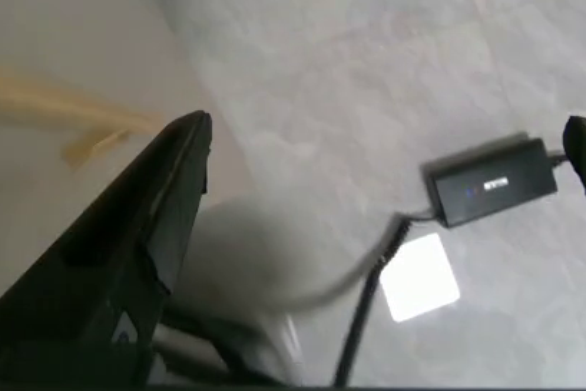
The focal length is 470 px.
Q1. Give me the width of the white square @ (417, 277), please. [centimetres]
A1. 11.6 cm

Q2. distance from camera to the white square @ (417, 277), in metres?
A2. 0.792 m

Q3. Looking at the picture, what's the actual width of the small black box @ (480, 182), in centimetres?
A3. 10.9 cm

